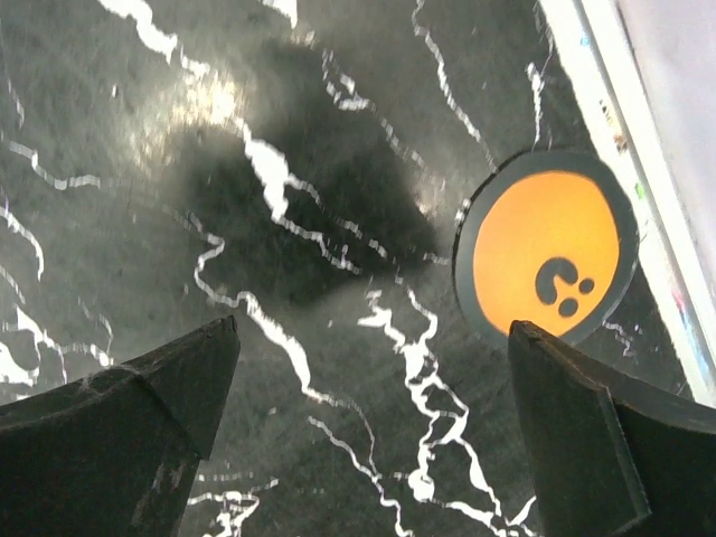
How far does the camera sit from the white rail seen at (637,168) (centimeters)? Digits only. 19.4
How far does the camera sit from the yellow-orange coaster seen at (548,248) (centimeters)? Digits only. 19.5
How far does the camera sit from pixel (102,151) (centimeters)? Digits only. 16.3
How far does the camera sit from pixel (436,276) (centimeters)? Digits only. 19.5
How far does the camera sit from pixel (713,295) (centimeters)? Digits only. 22.9
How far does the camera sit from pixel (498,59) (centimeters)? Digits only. 16.9
